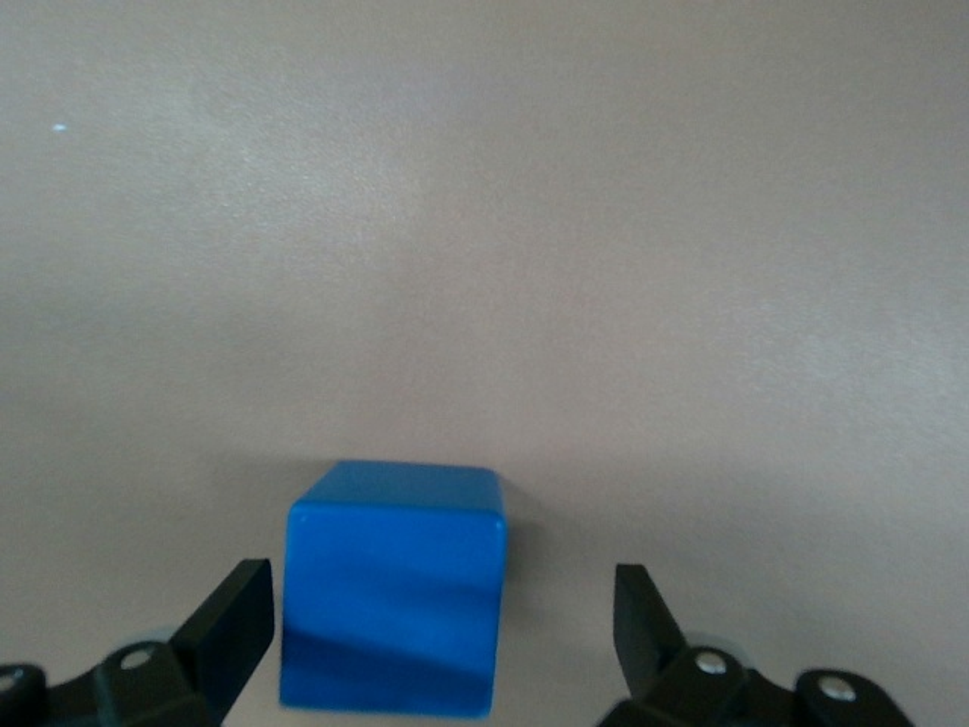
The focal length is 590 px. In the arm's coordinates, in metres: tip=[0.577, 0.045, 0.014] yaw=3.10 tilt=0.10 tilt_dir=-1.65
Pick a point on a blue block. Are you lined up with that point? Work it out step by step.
Blue block: at (395, 546)
Spot straight below the gripper: (449, 579)
Error right in the image ≈ -0.010 m
Error up in the image ≈ 0.020 m
Image right, in the arm's axes = (cos(yaw), sin(yaw)) = (cos(3.10), sin(3.10)) = (-0.999, 0.042)
Image up, in the arm's axes = (-sin(yaw), cos(yaw)) = (-0.042, -0.999)
Move = error right × image right + error up × image up = -0.010 × (-0.999, 0.042) + 0.020 × (-0.042, -0.999) = (0.009, -0.020) m
Goal = tip + move = (0.577, 0.045) + (0.009, -0.020) = (0.586, 0.025) m
Length of the move = √(0.009² + (-0.020)²) = 0.022 m
Lined up (within 0.02 m)? 0.022 ≥ 0.02, so no
